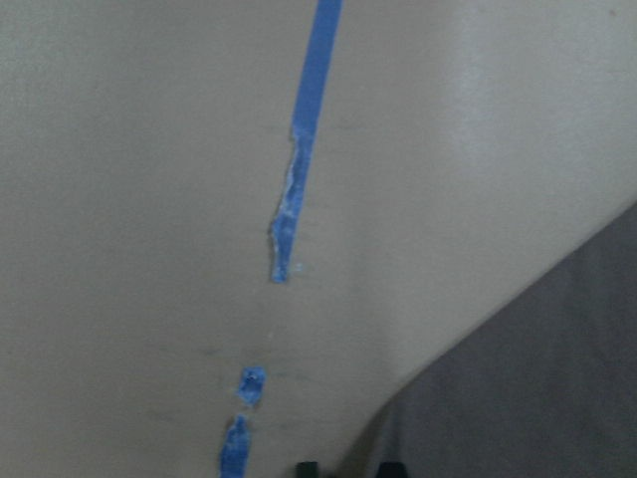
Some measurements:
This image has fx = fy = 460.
In this image, the depth of the point at (x=345, y=73) is roughly 7.3 inches.
The photo places the point at (x=597, y=178) at a depth of 7.3 inches.
The estimated depth of the point at (x=541, y=114) from the camera is 7.4 inches.
The photo places the point at (x=515, y=459) at a depth of 6.4 inches.
Seen from the camera, the point at (x=624, y=450) lies at a depth of 6.5 inches.
The 3D distance between the point at (x=624, y=450) and the point at (x=614, y=373) comes to 1.1 inches.
The point at (x=33, y=122) appears at a camera distance of 6.7 inches.
From the viewpoint of this photo, the point at (x=614, y=373) is 6.7 inches away.
